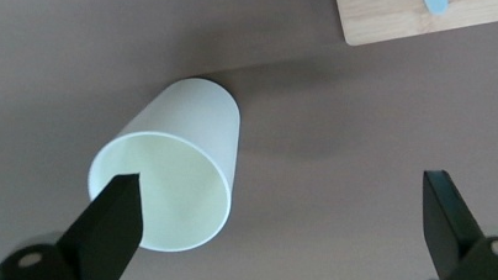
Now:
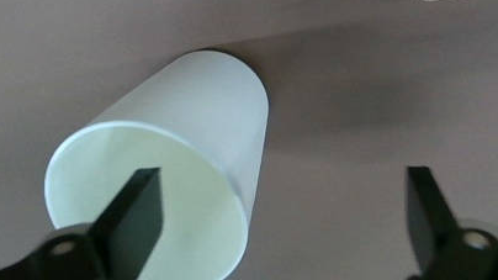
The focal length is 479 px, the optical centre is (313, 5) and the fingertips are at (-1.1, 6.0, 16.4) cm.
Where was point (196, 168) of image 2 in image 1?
[197, 162]
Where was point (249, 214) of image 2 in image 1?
[230, 195]
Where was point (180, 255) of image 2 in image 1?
[179, 224]
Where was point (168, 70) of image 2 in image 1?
[167, 93]
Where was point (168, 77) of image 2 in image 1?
[169, 98]
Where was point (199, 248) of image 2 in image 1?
[192, 219]
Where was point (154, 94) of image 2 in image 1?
[163, 111]
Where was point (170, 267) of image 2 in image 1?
[172, 232]
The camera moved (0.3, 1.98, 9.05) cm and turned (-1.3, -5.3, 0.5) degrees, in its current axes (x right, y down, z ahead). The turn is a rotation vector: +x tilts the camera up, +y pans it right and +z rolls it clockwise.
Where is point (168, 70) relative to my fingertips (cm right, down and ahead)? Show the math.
Same point in image 1: (167, 93)
Lens distortion: small
With the camera's turn undone = (167, 93) rotated by (1.3, 5.3, -0.5) degrees = (215, 81)
Disparity in x = 215 - 168 = 47 px
Pixels from centre = 215 - 313 = -98 px
Depth = (focal length * move right - pixels from centre * move ahead) / disparity = (479 * 0.3 - (-98) * 9.05) / 47 = (143.7 - (-886.9)) / 47 = 1030.6 / 47 = 21.9 cm
Right of the camera = (x - centre x) * depth / focal length = (168 - 313) * 21.9 / 479 = -6.6 cm
Down from the camera = (y - centre y) * depth / focal length = (70 - 5) * 21.9 / 479 = 3.0 cm
Offset = (right, down, depth) - fingertips = (-6.6, 3.0, 21.9) - (-1.1, 6.0, 16.4) = (-5.5, -3.0, 5.5) cm
Would the fingertips close on that exact spot? no
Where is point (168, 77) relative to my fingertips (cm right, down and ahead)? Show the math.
Same point in image 1: (169, 98)
Lens distortion: small
With the camera's turn undone = (169, 98) rotated by (1.3, 5.3, -0.5) degrees = (217, 86)
Disparity in x = 217 - 168 = 49 px
Pixels from centre = 217 - 313 = -96 px
Depth = (focal length * move right - pixels from centre * move ahead) / disparity = (479 * 0.3 - (-96) * 9.05) / 49 = (143.7 - (-868.8)) / 49 = 1012.5 / 49 = 20.7 cm
Right of the camera = (x - centre x) * depth / focal length = (168 - 313) * 20.7 / 479 = -6.3 cm
Down from the camera = (y - centre y) * depth / focal length = (77 - 5) * 20.7 / 479 = 3.1 cm
Offset = (right, down, depth) - fingertips = (-6.3, 3.1, 20.7) - (-1.1, 6.0, 16.4) = (-5.2, -2.9, 4.3) cm
Would the fingertips close on that exact spot? no
